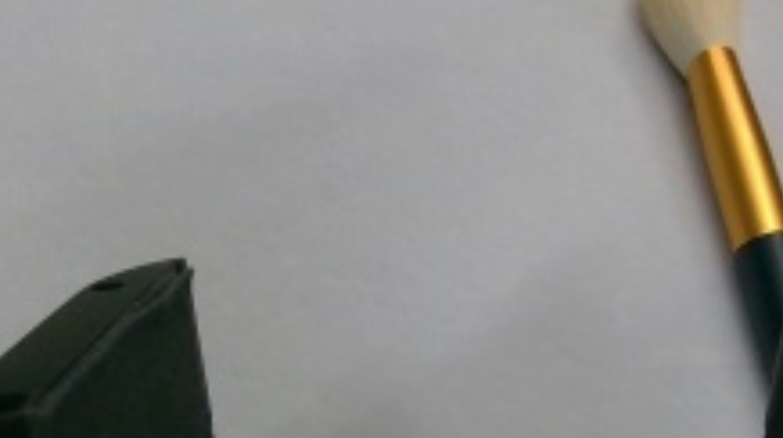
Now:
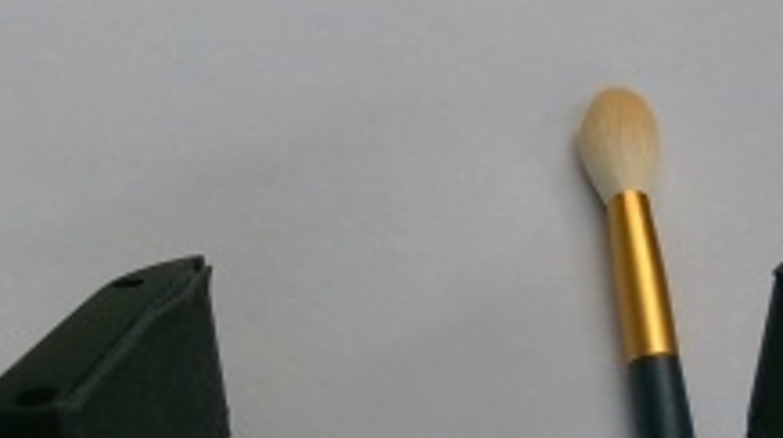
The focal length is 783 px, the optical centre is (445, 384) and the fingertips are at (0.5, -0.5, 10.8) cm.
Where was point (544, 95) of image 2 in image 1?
out of view
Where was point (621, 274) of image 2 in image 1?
[714, 146]
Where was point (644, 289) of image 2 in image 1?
[744, 159]
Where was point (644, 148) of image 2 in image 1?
out of view
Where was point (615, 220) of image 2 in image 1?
[699, 84]
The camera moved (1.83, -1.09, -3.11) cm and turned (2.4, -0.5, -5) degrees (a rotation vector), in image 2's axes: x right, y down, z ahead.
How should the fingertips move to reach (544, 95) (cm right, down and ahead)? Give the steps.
Match in image 1: out of view, so can't triangulate
Depth ≈ 22.9 cm
Right of the camera = (x − centre x) × depth ÷ focal length = (544 − 445) × 22.9 ÷ 783 = 2.9 cm
Down from the camera = (y − centre y) × depth ÷ focal length = (95 − 384) × 22.9 ÷ 783 = -8.5 cm
Offset = (right, down, depth) − fingertips = (2.9, -8.5, 22.9) − (0.5, -0.5, 10.8) = (2.4, -8.0, 12.1) cm
Would closing now pinch that exact spot? no
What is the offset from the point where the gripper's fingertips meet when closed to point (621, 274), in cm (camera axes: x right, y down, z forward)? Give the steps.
Match in image 1: (714, 146)
Lens distortion: small
Without the rotation = (714, 146) rotated by (-2.4, 0.5, 5) degrees = (737, 205)
Disparity in x = 737 − 621 = 116 px
Pixels from centre = 737 − 445 = 292 px
Depth = (focal length × move right − pixels from centre × move ahead) ÷ disparity = (783 × 1.83 − 292 × (-3.11)) ÷ 116 = (1432.89 − (-908.12)) ÷ 116 = 2341.01 ÷ 116 = 20.2 cm
Right of the camera = (x − centre x) × depth ÷ focal length = (621 − 445) × 20.2 ÷ 783 = 4.5 cm
Down from the camera = (y − centre y) × depth ÷ focal length = (274 − 384) × 20.2 ÷ 783 = -2.8 cm
Offset = (right, down, depth) − fingertips = (4.5, -2.8, 20.2) − (0.5, -0.5, 10.8) = (4.0, -2.3, 9.4) cm
Would closing now pinch that exact spot? no
